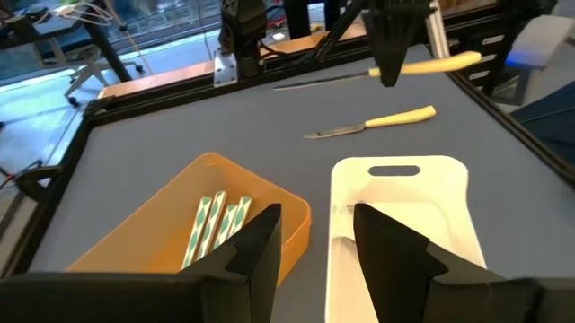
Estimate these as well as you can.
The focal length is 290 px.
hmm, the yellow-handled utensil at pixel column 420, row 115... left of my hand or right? Hmm, right.
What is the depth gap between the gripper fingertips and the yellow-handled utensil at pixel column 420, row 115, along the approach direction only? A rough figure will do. Roughly 37 centimetres ahead of the tips.
